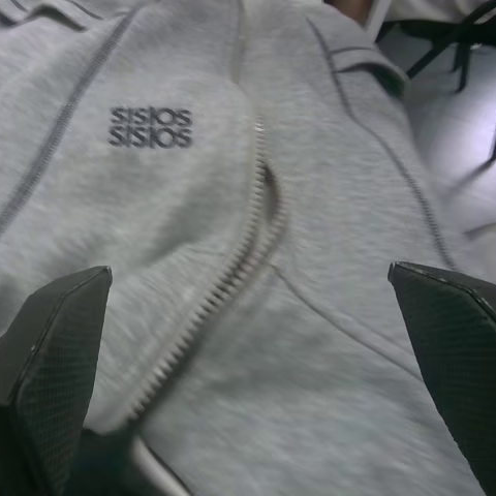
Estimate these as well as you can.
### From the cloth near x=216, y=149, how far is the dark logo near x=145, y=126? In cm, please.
Close to 3.8 centimetres.

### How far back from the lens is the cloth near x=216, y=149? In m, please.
The depth is 0.201 metres.

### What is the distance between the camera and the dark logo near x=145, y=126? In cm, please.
About 20.4 centimetres from the camera.

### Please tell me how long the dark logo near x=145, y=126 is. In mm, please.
Around 40 millimetres, longest side.

